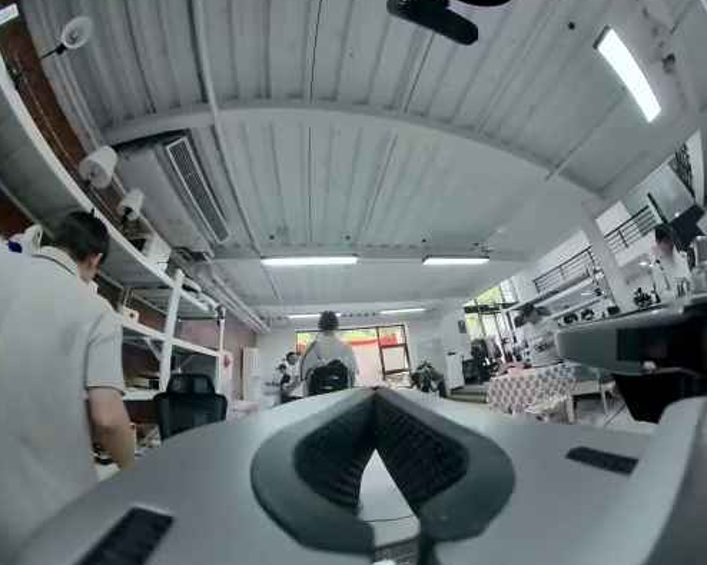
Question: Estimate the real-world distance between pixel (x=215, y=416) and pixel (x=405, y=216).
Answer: 2.82 meters

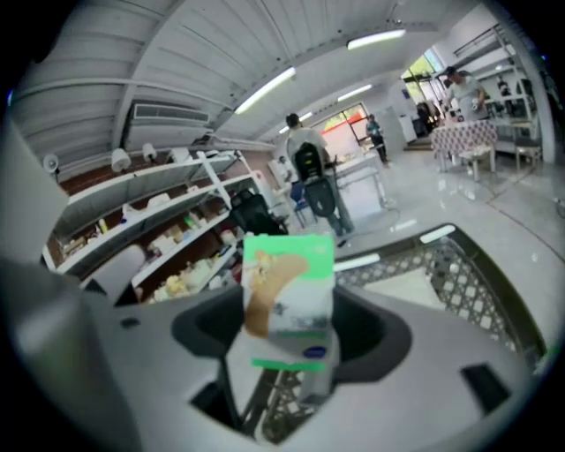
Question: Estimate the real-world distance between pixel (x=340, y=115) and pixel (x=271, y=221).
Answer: 5.96 meters

